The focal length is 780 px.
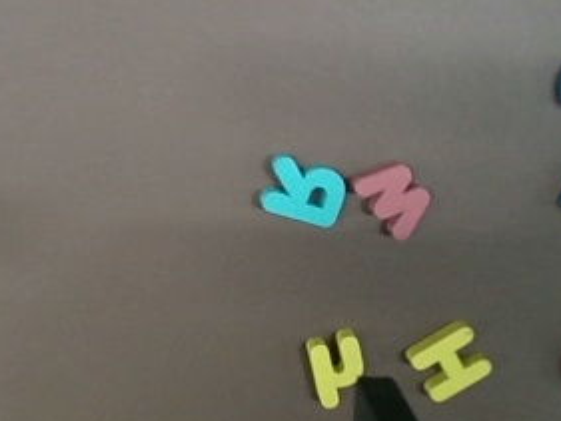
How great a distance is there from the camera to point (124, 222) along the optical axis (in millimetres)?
337

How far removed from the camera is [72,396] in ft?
1.18

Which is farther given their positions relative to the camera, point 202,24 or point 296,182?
point 296,182

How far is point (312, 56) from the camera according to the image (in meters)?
0.33

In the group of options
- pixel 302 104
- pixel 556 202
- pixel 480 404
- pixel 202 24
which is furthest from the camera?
pixel 480 404

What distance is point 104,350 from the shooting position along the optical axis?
35.5cm

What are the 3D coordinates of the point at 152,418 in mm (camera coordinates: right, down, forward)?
(-61, 97, 371)

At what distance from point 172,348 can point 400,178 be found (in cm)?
12.9

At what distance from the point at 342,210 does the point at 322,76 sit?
6.2 centimetres

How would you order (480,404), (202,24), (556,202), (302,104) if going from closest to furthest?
(202,24)
(302,104)
(556,202)
(480,404)

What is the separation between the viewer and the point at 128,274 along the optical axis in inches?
13.60

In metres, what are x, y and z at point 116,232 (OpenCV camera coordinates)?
(-0.072, 0.010, 0.338)

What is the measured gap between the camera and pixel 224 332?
1.197 feet

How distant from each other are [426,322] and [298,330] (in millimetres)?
62

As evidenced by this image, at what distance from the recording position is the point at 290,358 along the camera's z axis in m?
0.38

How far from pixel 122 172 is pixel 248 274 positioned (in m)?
0.07

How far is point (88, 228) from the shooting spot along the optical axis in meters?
0.33

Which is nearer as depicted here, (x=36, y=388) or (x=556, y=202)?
(x=36, y=388)

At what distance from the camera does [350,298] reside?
1.225 feet

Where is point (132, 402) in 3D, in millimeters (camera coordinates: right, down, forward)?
(-70, 89, 366)

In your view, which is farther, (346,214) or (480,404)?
(480,404)

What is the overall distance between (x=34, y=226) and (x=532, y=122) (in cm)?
22.7

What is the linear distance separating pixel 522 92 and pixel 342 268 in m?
0.11
